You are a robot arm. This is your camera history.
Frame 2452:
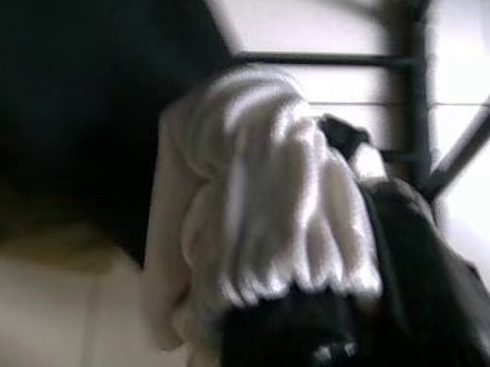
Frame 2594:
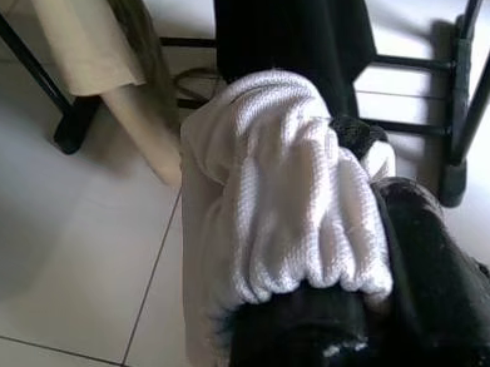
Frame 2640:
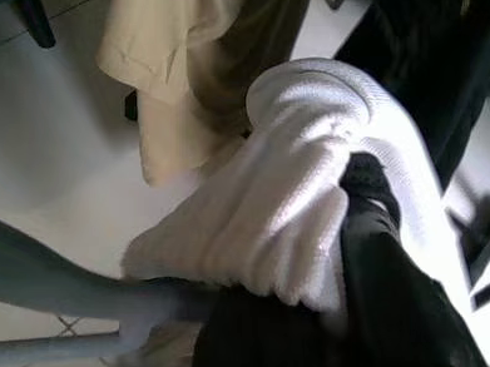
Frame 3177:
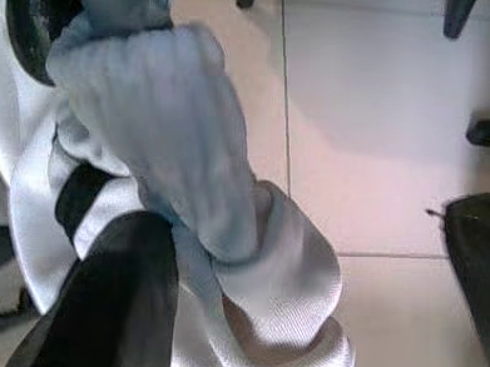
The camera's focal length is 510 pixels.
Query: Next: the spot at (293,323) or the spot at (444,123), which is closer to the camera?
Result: Looks like the spot at (293,323).
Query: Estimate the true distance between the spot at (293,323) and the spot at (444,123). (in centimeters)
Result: It comes to 87.4 cm.
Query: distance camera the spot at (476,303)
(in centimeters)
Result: Approximately 9.1 cm.
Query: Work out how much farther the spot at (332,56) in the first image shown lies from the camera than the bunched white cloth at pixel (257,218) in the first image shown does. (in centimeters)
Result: My estimate is 72.9 cm.
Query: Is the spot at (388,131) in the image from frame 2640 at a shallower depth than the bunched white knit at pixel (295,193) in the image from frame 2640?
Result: Nope
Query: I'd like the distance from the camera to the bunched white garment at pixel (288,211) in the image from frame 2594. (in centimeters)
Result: It's about 6.5 cm away.
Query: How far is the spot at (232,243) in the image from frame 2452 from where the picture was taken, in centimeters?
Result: That's 6.7 cm.
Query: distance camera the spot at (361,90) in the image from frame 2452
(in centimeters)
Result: 78.0 cm or so.
